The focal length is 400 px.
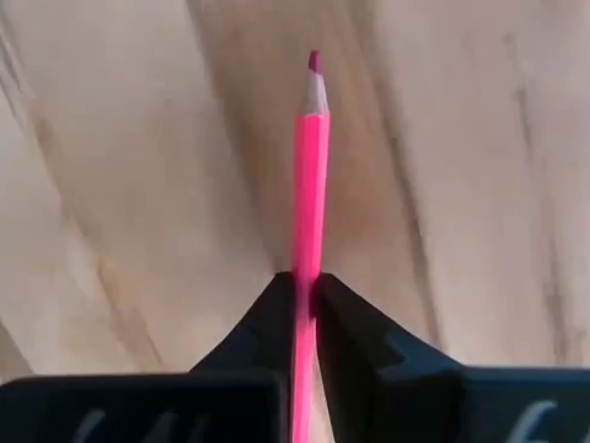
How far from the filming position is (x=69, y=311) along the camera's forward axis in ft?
0.400

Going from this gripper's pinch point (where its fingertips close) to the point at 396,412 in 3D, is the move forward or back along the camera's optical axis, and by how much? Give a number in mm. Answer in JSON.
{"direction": "back", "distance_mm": 58}

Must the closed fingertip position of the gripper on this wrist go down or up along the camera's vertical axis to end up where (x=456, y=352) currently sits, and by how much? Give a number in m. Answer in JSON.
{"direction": "down", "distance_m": 0.024}

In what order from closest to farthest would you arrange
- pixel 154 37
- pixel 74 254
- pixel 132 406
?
pixel 132 406 → pixel 154 37 → pixel 74 254

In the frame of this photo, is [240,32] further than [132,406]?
Yes

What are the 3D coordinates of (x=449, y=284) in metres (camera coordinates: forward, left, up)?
(0.123, -0.046, -0.019)

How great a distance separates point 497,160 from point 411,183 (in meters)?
0.023

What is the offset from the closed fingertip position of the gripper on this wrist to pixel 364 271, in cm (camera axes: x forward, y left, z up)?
(1.1, -1.7, 0.4)

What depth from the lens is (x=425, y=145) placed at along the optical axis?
106 millimetres

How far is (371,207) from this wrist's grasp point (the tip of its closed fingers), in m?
0.029

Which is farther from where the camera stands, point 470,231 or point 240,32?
point 470,231

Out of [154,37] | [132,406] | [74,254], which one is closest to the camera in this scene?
[132,406]

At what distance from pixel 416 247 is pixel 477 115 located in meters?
0.039

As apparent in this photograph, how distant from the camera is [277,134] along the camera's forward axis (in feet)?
0.338

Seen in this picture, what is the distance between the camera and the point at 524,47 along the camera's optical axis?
9.8 cm

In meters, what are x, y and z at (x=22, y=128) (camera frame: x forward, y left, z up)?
(0.099, 0.072, 0.024)

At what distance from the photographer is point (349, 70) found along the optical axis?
98 mm

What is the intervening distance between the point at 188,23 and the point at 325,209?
0.191ft

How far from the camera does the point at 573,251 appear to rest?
0.395 feet

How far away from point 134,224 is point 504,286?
11.2cm

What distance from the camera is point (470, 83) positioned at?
10.1cm

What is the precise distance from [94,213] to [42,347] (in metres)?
0.055

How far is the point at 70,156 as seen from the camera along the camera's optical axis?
103mm

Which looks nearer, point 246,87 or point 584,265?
point 246,87

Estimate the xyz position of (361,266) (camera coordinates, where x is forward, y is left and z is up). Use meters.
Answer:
(0.120, -0.020, -0.013)

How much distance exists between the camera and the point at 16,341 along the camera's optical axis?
0.126 meters

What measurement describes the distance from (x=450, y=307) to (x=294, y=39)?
0.297 feet
